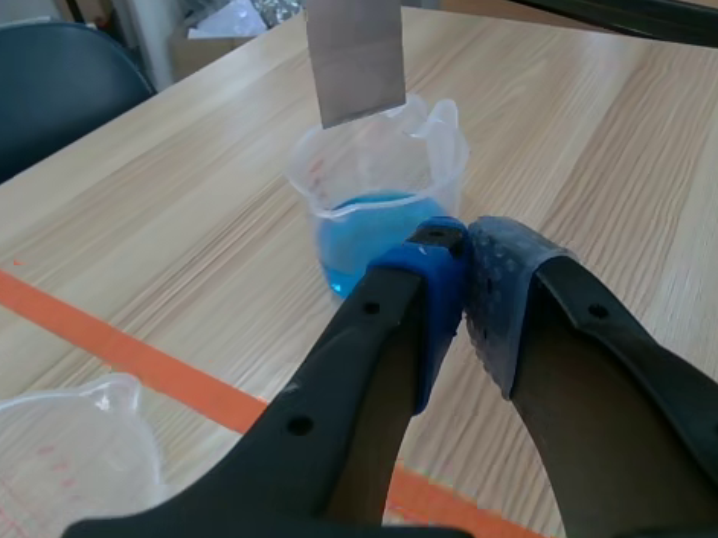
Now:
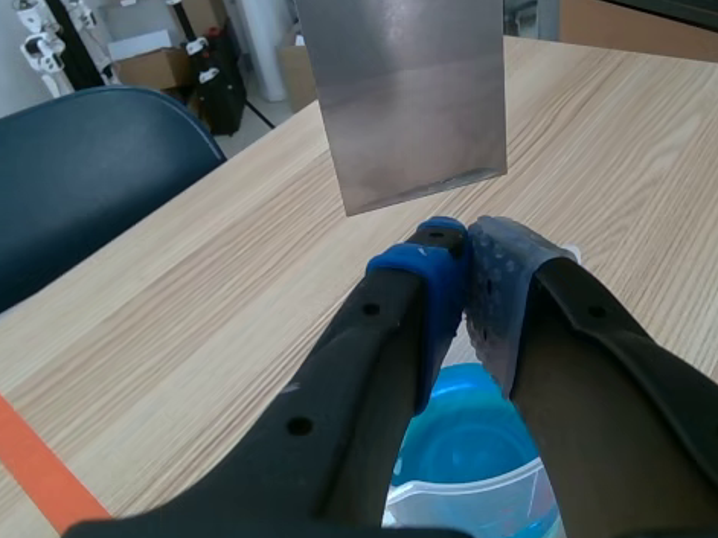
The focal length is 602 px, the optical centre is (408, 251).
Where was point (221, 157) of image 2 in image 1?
[152, 90]
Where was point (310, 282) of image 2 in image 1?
[246, 169]
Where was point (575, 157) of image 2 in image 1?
[454, 86]
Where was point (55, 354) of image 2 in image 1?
[22, 227]
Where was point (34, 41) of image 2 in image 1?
out of view
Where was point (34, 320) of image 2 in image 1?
out of view
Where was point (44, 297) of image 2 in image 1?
[1, 190]
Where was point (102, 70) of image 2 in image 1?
out of view
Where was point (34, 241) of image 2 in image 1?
out of view
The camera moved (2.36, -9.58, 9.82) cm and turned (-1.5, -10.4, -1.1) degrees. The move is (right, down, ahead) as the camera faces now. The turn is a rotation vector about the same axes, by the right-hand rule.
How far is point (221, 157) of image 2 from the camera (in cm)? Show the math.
In image 1: (152, 90)
Lens distortion: small
Without the rotation = (152, 90) rotated by (1.5, 10.4, 1.1) degrees = (275, 79)
Parallax in y = 79 - 157 = -78 px
Pixels from centre = 79 - 251 = -172 px
Depth = (focal length * move down - pixels from centre * move ahead) / parallax = (602 * (-9.58) - (-172) * 9.82) / (-78) = (-5767.16 - (-1689.04)) / (-78) = -4078.12 / (-78) = 52.3 cm
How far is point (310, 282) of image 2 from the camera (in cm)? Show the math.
In image 1: (246, 169)
Lens distortion: small
Without the rotation = (246, 169) rotated by (1.5, 10.4, 1.1) degrees = (360, 154)
Parallax in y = 154 - 282 = -128 px
Pixels from centre = 154 - 251 = -97 px
Depth = (focal length * move down - pixels from centre * move ahead) / parallax = (602 * (-9.58) - (-97) * 9.82) / (-128) = (-5767.16 - (-952.54)) / (-128) = -4814.62 / (-128) = 37.6 cm
